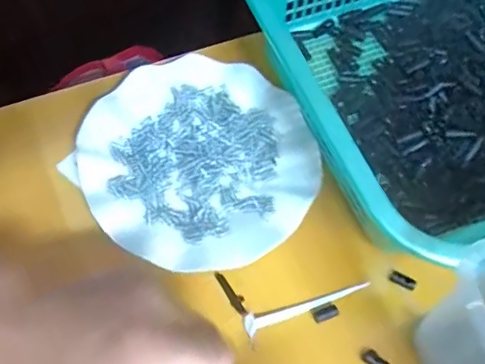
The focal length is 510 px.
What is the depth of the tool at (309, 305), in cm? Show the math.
Edge pixels: (247, 335), (369, 281)
Physical size across the line of sight ≈ 9.9 cm
Size in pixels = √((369 - 247)² + (335 - 281)²) = 133 px
Depth = focal length × physical size / size in pixels = 510 × 9.9 / 133 = 38.0 cm
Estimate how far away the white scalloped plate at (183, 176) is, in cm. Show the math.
Edge pixels: (76, 162), (322, 162)
Physical size across the line of sight ≈ 19.6 cm
Size in pixels = 322 - 76 = 246 px
Depth = focal length × physical size / size in pixels = 510 × 19.6 / 246 = 40.6 cm
